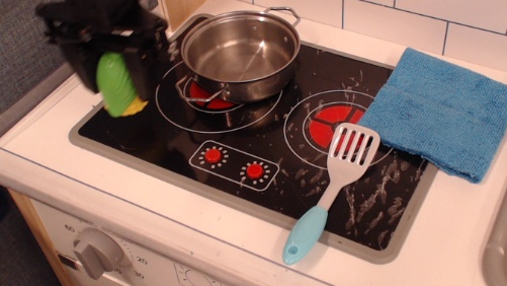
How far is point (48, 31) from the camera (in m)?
0.446
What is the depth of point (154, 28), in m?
0.412
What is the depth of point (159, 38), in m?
0.423
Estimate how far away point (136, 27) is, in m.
0.413
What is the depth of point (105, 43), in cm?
43.7
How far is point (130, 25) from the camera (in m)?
0.415
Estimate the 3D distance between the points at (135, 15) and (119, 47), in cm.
2.8
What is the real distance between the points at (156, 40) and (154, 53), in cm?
1.0
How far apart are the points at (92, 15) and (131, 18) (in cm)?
2.5
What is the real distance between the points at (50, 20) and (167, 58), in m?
0.091
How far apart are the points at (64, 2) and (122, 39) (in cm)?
5.0
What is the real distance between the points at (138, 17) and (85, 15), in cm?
3.4
